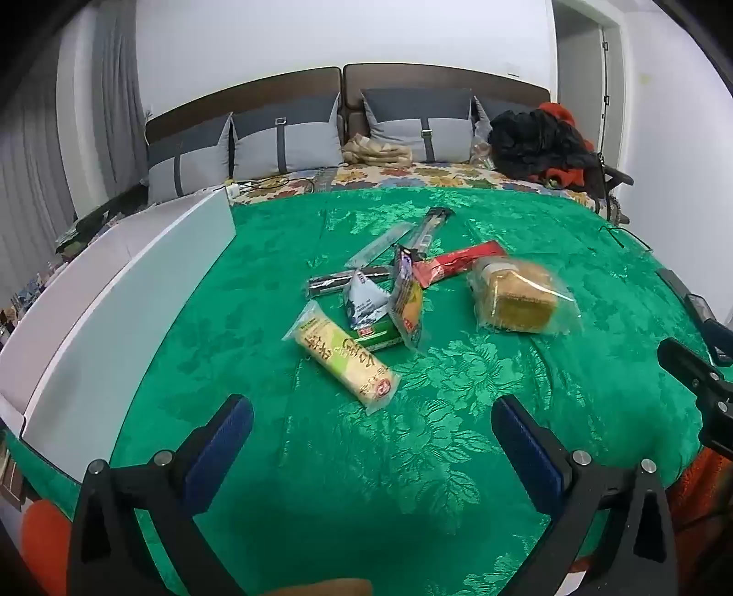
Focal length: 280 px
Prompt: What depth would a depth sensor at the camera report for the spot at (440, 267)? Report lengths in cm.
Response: 32.4

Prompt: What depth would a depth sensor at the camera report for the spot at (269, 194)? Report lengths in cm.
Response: 94.2

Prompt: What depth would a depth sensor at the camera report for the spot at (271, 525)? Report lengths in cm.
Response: 14.1

